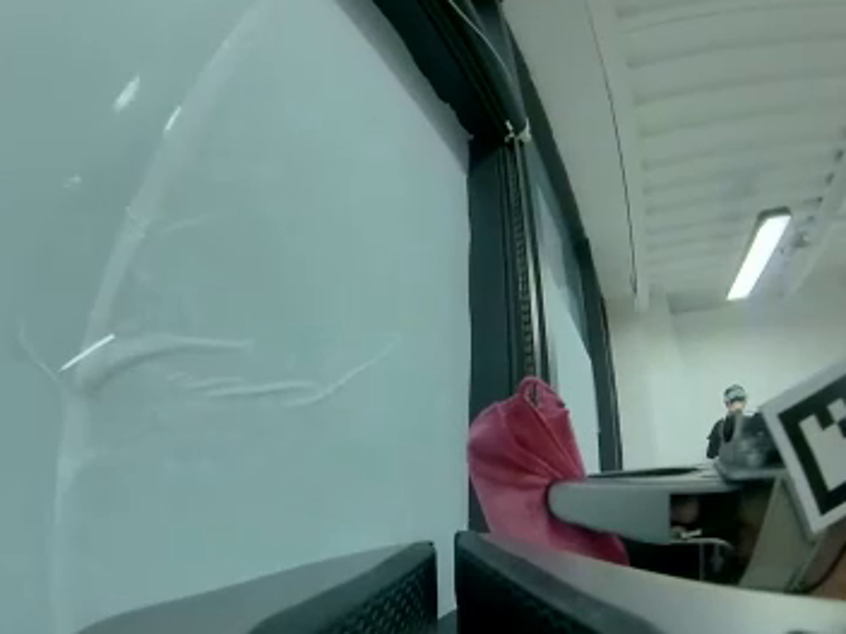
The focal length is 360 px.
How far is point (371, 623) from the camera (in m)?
0.072
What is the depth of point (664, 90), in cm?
135.0
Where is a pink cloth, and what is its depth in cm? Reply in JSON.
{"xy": [520, 440], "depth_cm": 21.8}
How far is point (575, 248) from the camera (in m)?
2.240
